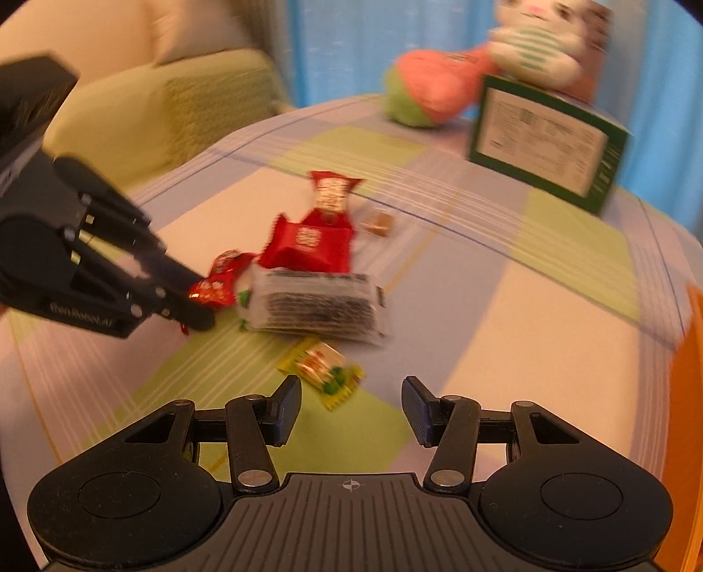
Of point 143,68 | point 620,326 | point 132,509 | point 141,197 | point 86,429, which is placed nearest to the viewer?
point 132,509

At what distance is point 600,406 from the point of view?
0.556ft

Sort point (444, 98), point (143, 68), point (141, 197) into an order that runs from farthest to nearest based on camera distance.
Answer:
1. point (143, 68)
2. point (444, 98)
3. point (141, 197)

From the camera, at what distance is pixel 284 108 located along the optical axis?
1.130m

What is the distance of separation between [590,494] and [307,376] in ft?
0.509

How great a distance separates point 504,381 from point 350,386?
0.096 meters

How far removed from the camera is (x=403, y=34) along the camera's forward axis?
0.691 metres

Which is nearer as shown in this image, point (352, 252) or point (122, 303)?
point (122, 303)

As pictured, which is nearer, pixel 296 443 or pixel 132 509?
pixel 132 509

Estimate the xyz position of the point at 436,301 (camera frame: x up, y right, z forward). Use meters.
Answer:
(0.002, 0.061, 0.229)

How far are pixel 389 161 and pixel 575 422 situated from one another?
0.340 metres

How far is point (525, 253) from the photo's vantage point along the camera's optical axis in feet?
0.883

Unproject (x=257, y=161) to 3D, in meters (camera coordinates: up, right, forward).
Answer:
(0.178, -0.116, 0.374)

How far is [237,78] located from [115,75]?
0.501 m

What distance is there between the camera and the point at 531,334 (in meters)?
0.211

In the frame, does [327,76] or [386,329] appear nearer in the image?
[386,329]

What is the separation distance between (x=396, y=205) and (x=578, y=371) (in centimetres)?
22.1

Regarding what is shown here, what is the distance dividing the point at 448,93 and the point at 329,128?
0.189 metres

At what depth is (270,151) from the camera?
0.394 m

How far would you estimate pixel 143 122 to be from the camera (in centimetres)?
89.0

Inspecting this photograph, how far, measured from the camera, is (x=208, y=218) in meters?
0.294

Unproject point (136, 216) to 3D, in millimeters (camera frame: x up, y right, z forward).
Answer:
(59, -142, 181)

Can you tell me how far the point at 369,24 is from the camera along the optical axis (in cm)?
76.1
